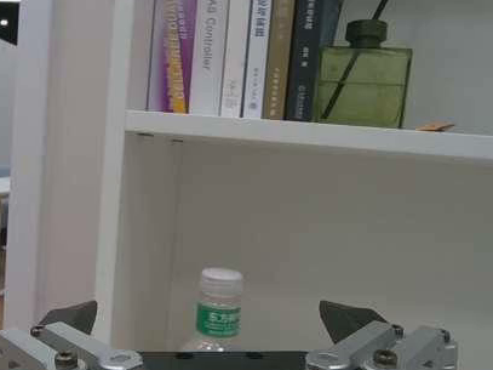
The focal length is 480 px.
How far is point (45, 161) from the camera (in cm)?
70.0
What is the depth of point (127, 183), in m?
0.444
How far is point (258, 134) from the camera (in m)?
0.395
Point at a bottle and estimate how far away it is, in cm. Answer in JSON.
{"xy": [219, 306], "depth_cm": 43.3}
